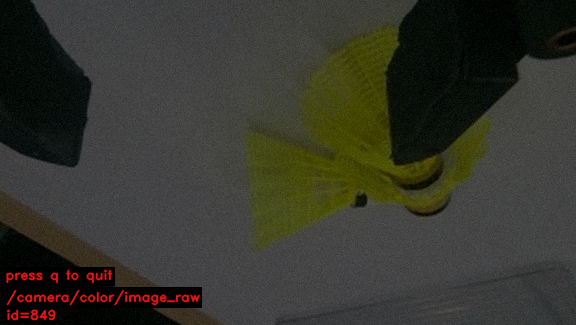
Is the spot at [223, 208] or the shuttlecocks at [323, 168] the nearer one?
the shuttlecocks at [323, 168]
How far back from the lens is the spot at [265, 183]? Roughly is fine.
19 cm
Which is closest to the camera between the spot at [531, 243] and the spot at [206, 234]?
the spot at [531, 243]
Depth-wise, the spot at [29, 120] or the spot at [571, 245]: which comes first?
the spot at [29, 120]
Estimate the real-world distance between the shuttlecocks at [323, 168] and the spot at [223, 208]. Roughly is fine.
10 cm
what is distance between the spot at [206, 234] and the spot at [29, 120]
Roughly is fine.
25 cm
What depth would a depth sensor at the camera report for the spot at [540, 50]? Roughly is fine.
6 cm
